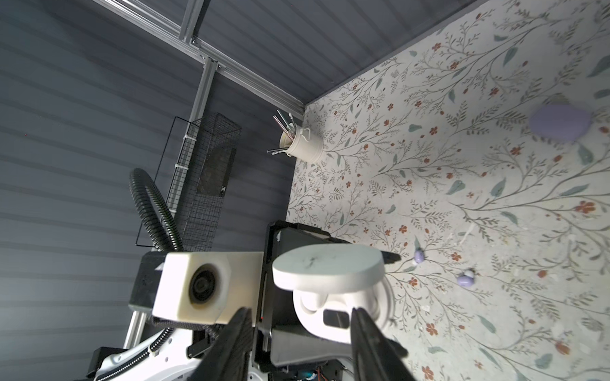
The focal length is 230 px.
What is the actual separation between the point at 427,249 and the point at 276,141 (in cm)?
64.3

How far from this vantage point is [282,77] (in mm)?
831

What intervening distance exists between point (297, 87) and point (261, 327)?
2.768ft

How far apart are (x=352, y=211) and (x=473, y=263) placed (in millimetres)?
280

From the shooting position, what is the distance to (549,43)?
362 millimetres

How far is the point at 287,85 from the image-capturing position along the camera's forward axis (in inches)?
34.24

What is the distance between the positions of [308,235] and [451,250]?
35.2 centimetres

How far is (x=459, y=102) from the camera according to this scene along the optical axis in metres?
0.449

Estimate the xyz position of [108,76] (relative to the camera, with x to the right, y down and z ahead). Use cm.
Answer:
(-51.1, -27.7, 58.9)

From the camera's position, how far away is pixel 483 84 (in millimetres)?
423

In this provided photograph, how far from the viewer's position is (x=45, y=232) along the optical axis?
513 mm

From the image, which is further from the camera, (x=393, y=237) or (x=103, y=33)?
(x=103, y=33)

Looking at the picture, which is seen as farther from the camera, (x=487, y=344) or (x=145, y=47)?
(x=145, y=47)

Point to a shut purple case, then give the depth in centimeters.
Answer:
[558, 122], 31.5 centimeters

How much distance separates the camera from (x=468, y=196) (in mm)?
398

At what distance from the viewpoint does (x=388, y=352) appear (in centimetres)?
6.8

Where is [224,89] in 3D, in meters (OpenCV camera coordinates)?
(-0.278, -0.325, 0.786)

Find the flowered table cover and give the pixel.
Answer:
(481, 188)

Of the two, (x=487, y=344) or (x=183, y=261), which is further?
(x=487, y=344)
